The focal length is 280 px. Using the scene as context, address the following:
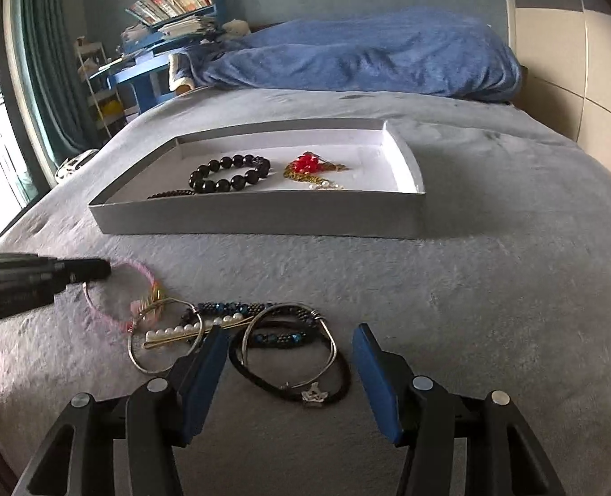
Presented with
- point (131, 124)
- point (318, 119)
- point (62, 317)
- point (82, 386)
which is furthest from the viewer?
point (131, 124)

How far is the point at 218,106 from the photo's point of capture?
0.70 meters

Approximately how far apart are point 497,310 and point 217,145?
36.2 cm

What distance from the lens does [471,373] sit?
4.13 inches

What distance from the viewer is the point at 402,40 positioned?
793mm

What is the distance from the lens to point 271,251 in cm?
18.6

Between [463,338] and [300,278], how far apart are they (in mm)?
101

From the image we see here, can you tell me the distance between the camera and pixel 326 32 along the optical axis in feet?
3.01

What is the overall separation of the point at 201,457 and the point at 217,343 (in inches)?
2.10

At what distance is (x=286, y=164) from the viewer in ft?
0.97

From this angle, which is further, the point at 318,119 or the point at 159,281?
the point at 318,119

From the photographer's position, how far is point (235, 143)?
0.34m

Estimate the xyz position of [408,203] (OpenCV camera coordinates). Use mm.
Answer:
(66, -29, 167)

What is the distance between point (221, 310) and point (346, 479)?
108mm

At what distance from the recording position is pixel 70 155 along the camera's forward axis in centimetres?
132.9

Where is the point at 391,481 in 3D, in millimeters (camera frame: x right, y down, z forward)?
(36, 89, 74)

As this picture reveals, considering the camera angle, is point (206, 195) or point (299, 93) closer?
point (206, 195)

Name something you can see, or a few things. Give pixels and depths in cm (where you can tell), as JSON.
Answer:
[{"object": "blue blanket", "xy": [358, 60], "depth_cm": 81.5}, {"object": "small silver charm", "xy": [313, 391], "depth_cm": 10.8}, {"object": "thin silver wire bangle", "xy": [290, 341]}]
